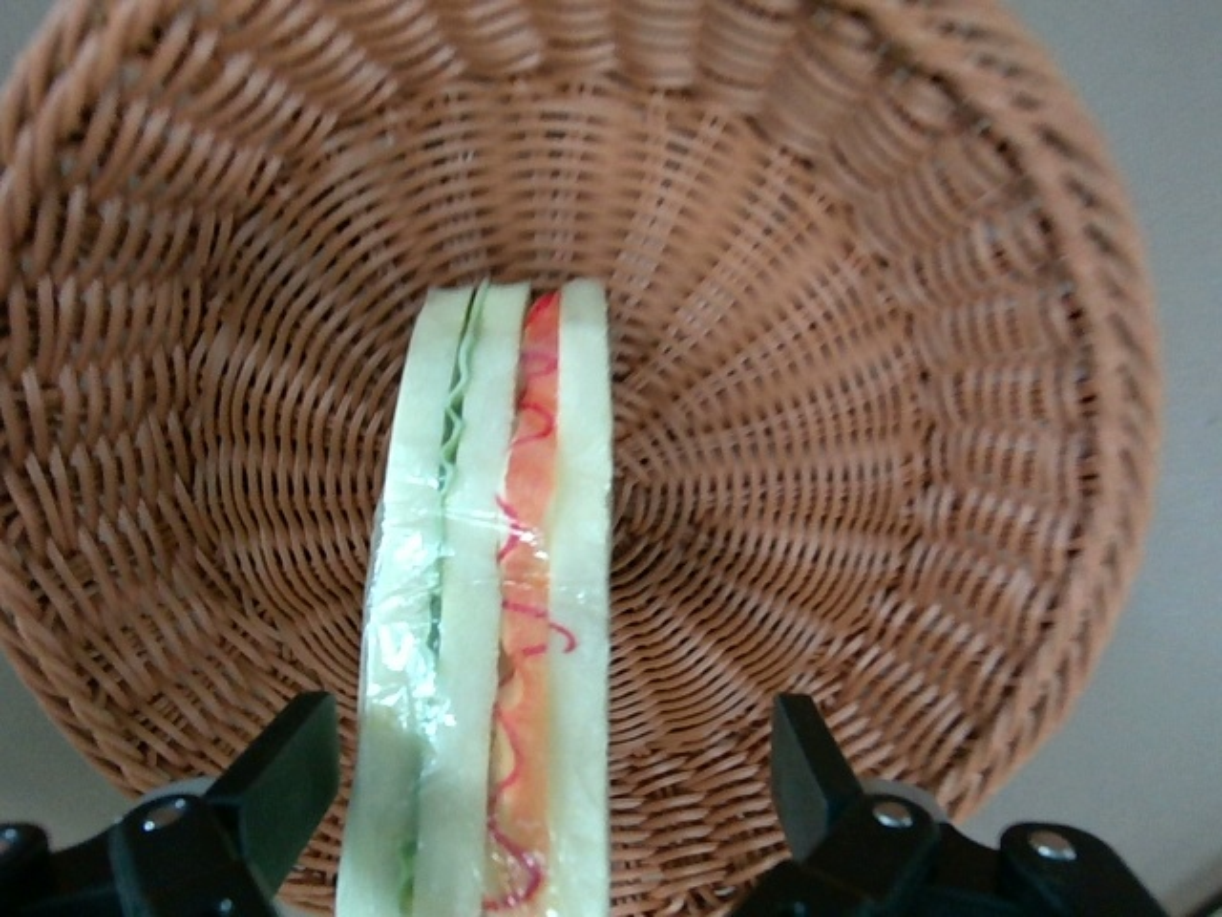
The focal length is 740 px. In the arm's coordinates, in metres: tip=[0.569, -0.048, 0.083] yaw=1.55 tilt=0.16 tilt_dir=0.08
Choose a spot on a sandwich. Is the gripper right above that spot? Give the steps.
Sandwich: pixel (499, 631)
Going straight down, the gripper lands at: (561, 705)
Error right in the picture ≈ -0.011 m
Error up in the picture ≈ 0.022 m
Picture right, in the arm's axes = (cos(yaw), sin(yaw)) = (cos(1.55), sin(1.55)) = (0.021, 1.000)
Picture up, in the arm's axes = (-sin(yaw), cos(yaw)) = (-1.000, 0.021)
Move = error right × picture right + error up × picture up = -0.011 × (0.021, 1.000) + 0.022 × (-1.000, 0.021) = (-0.022, -0.011) m
New position = tip + move = (0.569, -0.048) + (-0.022, -0.011) = (0.547, -0.059) m
Distance to move = √((-0.022)² + (-0.011)²) = 0.025 m
Lined up (within 0.02 m)? 0.025 ≥ 0.02, so no
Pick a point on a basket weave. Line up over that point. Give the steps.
Basket weave: pixel (862, 421)
Going straight down, the gripper lands at: (561, 705)
Error right in the picture ≈ 0.086 m
Error up in the picture ≈ 0.045 m
Picture right, in the arm's axes = (cos(yaw), sin(yaw)) = (cos(1.55), sin(1.55)) = (0.021, 1.000)
Picture up, in the arm's axes = (-sin(yaw), cos(yaw)) = (-1.000, 0.021)
Move = error right × picture right + error up × picture up = 0.086 × (0.021, 1.000) + 0.045 × (-1.000, 0.021) = (-0.043, 0.087) m
New position = tip + move = (0.569, -0.048) + (-0.043, 0.087) = (0.526, 0.039) m
Distance to move = √((-0.043)² + 0.087²) = 0.097 m
Lined up already (within 0.02 m)? 0.097 ≥ 0.02, so no
